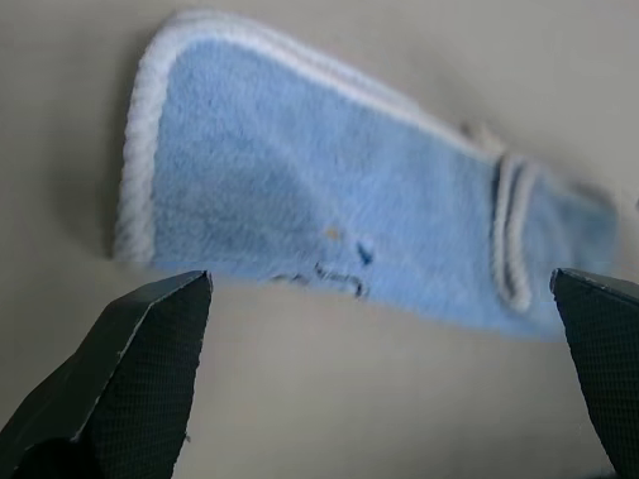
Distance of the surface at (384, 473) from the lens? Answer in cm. around 20.0 centimetres
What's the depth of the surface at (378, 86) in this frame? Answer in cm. around 23.1 centimetres
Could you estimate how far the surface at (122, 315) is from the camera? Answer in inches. around 2.9 inches
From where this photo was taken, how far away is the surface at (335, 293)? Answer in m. around 0.199 metres
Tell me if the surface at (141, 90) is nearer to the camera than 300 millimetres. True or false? true
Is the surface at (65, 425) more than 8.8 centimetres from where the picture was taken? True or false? false
